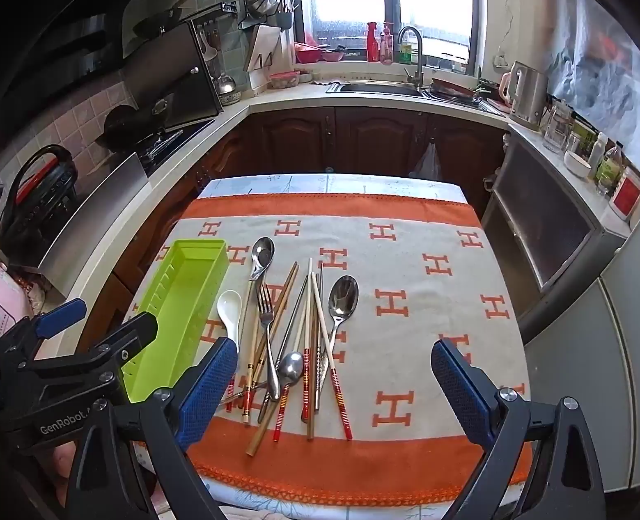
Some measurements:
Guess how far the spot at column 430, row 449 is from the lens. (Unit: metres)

That's 0.210 m.

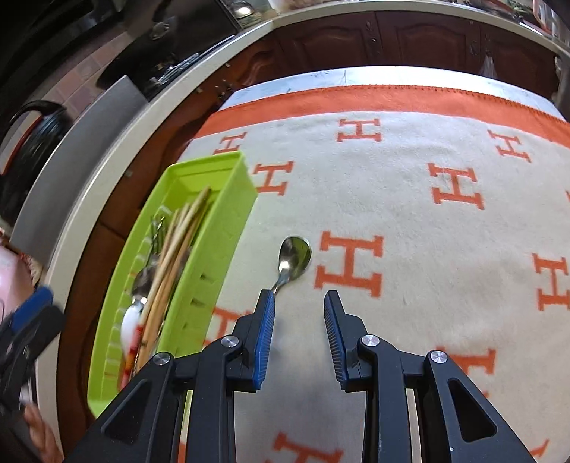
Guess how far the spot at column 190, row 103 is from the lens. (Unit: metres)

That's 0.395 m.

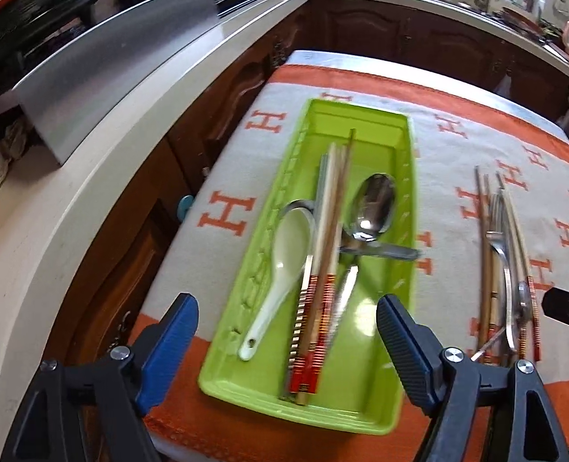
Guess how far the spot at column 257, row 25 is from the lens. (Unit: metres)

That's 0.362 m.

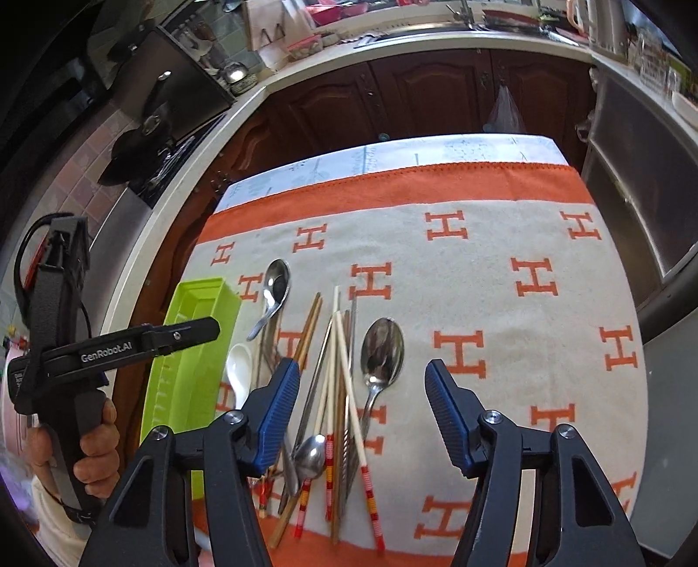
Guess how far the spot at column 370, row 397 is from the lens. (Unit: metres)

That's 0.232 m.

